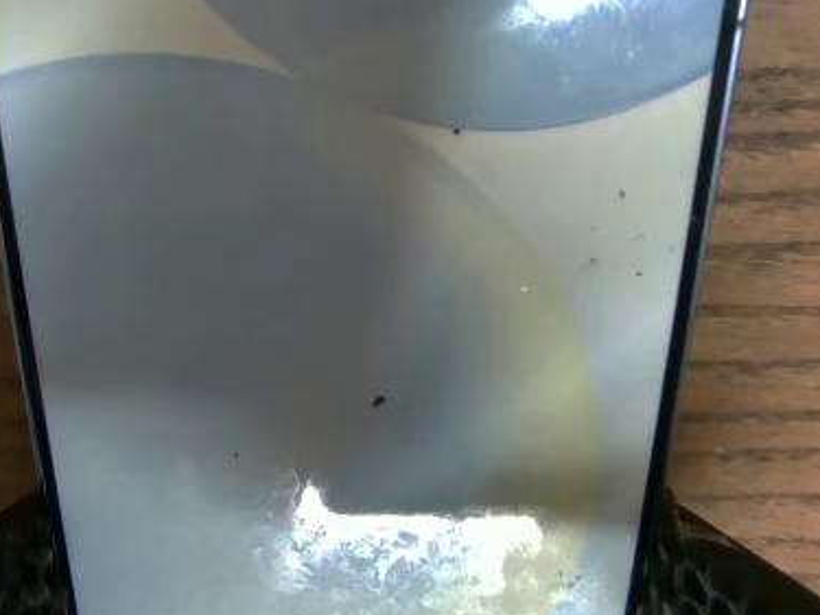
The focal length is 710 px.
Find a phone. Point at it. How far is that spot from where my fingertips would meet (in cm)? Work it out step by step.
Where the fingertips would meet: pixel (357, 537), depth ≈ 9.5 cm
Phone: pixel (355, 108), depth ≈ 6.9 cm
Ahead = object depth - fingertip depth = 6.9 - 9.5 = -2.6 cm
Right of the fingertips ≈ 0.0 cm
Down from the fingertips ≈ -5.1 cm
Straight-line distance = sqrt(ahead^2 + right^2 + down^2) = sqrt((-2.6)^2 + 0.0^2 + (-5.1)^2) = 5.7 cm
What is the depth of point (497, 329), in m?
0.08
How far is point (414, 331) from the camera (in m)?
0.08
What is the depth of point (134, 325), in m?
0.08
